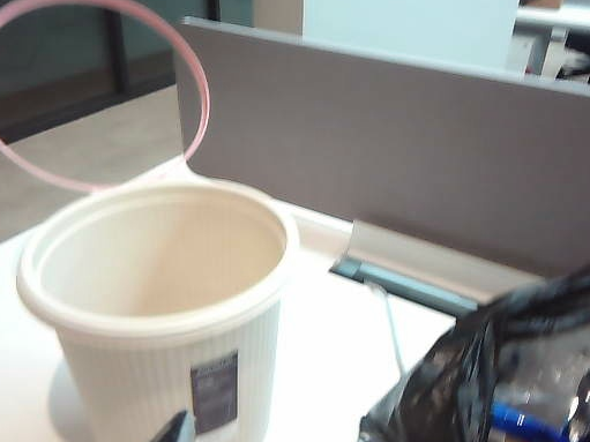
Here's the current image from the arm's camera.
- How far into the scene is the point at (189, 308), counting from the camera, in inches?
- About 26.0 in.
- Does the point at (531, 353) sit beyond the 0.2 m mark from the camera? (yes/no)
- Yes.
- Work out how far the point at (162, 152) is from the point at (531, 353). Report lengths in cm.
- About 290.3 cm.
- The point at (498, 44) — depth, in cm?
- About 229.9 cm.
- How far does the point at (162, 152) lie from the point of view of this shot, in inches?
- About 122.8 in.
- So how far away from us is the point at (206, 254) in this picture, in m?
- About 0.633 m.
